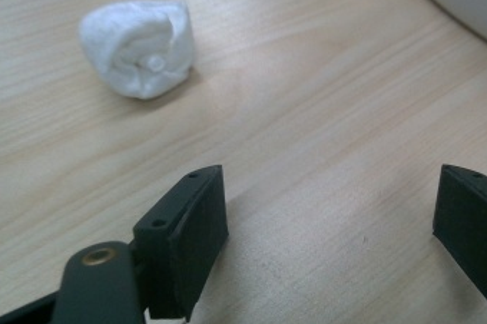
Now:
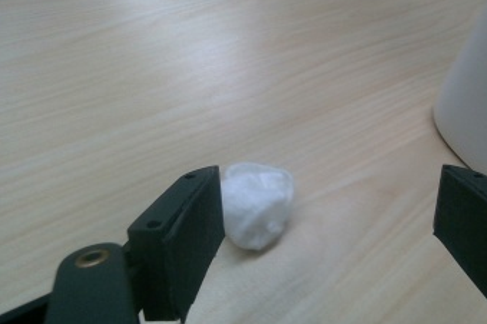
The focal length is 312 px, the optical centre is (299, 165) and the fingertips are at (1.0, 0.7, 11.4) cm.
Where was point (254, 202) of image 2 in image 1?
[117, 20]
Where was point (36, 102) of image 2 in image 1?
out of view
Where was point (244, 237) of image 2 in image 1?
[111, 73]
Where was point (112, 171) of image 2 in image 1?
out of view
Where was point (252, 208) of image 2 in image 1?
[114, 27]
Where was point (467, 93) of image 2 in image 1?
out of view
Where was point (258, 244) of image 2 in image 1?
[142, 90]
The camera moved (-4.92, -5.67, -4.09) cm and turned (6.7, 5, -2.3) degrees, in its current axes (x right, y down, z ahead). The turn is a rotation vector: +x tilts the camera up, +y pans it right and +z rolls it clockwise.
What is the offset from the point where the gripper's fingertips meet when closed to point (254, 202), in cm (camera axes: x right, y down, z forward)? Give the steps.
In image 1: (117, 20)
Lens distortion: small
With the camera's turn undone = (117, 20) rotated by (-6.7, -5, 2.3) degrees = (94, 48)
Shift in x = 94 - 254 = -160 px
Pixels from centre = 94 - 299 = -205 px
Depth = (focal length × move right - pixels from centre × move ahead) / shift = (312 × (-4.92) - (-205) × (-4.09)) / (-160) = (-1535.04 - 838.45) / (-160) = -2373.49 / (-160) = 14.8 cm
Right of the camera = (x - centre x) × depth / focal length = (254 - 299) × 14.8 / 312 = -2.1 cm
Down from the camera = (y - centre y) × depth / focal length = (202 - 165) × 14.8 / 312 = 1.8 cm
Offset = (right, down, depth) - fingertips = (-2.1, 1.8, 14.8) - (1.0, 0.7, 11.4) = (-3.1, 1.1, 3.4) cm
Is that point where the fingertips would close? no
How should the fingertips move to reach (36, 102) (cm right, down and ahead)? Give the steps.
In image 1: out of view, so can't triangulate
Estimated depth ≈ 21.1 cm
Right of the camera ≈ -18.0 cm
Down from the camera ≈ -4.3 cm
Offset = (right, down, depth) - fingertips = (-18.0, -4.3, 21.1) - (1.0, 0.7, 11.4) = (-19.0, -5.0, 9.7) cm
Is that point where the fingertips would close? no
